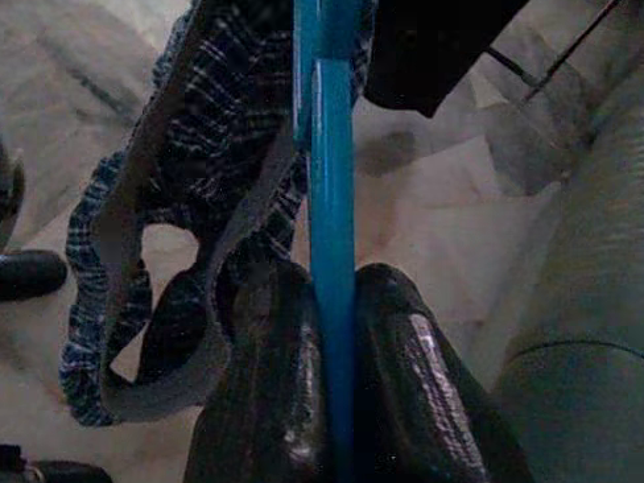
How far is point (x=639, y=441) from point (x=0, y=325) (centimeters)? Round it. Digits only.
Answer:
71
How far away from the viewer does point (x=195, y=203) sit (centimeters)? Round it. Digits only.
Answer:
23
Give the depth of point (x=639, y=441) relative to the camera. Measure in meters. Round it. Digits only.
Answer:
0.44
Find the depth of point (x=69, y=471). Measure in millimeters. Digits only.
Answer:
593
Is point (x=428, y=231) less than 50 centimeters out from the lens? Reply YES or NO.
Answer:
NO.
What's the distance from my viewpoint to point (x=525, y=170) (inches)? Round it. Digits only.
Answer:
46
